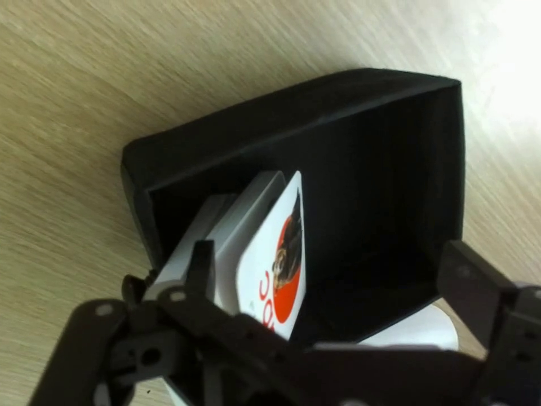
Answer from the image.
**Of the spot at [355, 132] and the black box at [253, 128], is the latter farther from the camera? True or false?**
false

